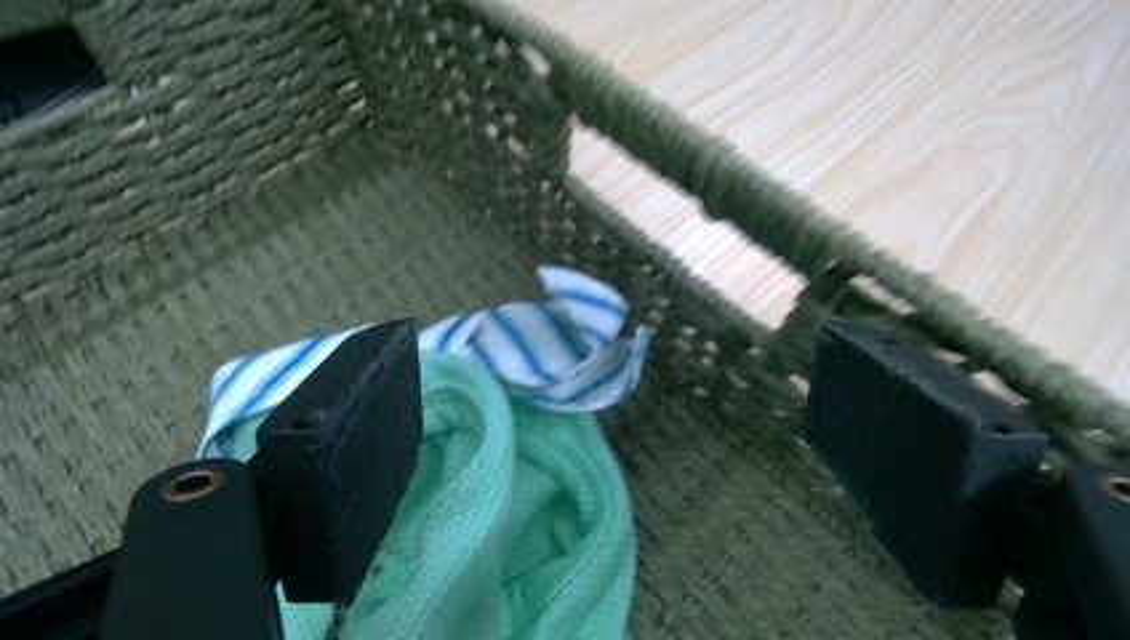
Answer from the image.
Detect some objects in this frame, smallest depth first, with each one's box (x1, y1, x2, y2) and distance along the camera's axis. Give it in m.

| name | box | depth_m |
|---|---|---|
| green cloth | [280, 352, 637, 640] | 0.184 |
| green woven basket | [0, 0, 1130, 637] | 0.267 |

